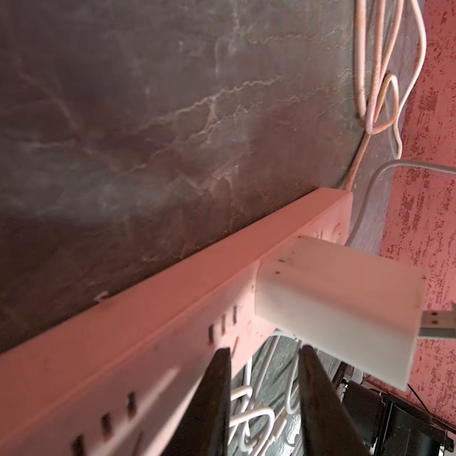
**The white charger block, the pink power strip: which is nearer to the fingertips? Answer in a sentence.**
That's the white charger block.

